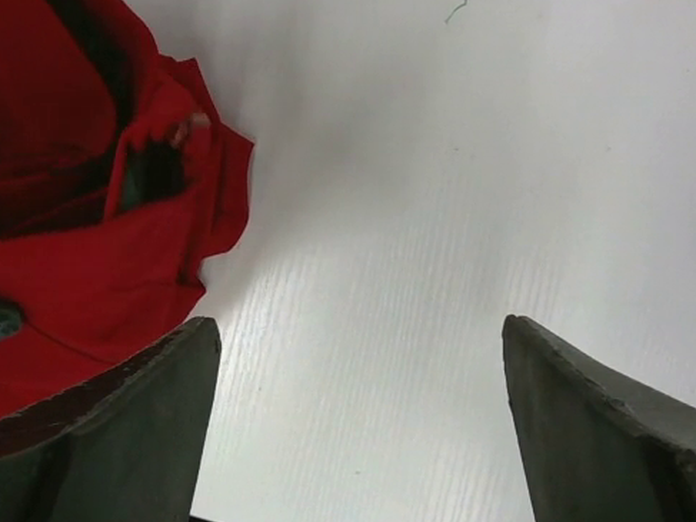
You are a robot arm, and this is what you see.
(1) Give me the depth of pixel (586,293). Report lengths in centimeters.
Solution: roughly 31.9 cm
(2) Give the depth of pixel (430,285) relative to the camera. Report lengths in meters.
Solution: roughly 0.331 m
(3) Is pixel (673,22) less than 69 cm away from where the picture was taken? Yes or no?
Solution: yes
